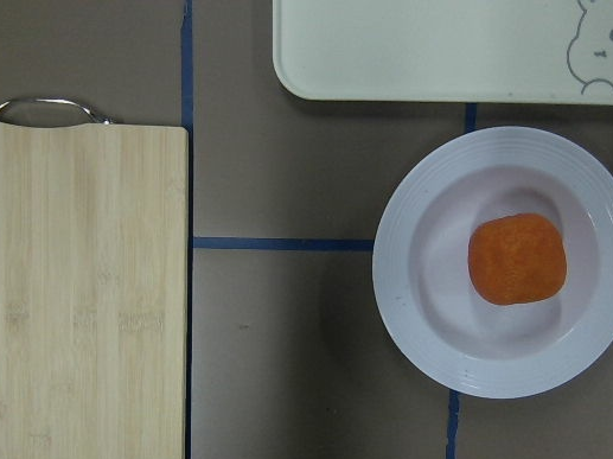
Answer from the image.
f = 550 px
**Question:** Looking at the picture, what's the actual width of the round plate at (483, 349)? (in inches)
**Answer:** 8.8 inches

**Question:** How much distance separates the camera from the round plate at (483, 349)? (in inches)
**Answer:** 18.8 inches

